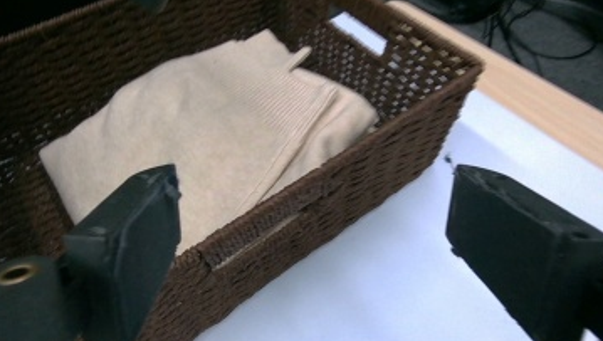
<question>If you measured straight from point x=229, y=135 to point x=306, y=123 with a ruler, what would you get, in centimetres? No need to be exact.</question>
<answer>7</answer>
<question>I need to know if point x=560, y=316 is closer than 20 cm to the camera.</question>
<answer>Yes</answer>
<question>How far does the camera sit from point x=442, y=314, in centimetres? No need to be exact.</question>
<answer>28</answer>
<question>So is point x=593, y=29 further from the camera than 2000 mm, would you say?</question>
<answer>No</answer>
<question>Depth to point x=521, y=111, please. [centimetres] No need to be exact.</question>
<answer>42</answer>
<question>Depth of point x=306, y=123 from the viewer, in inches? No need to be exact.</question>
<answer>12</answer>
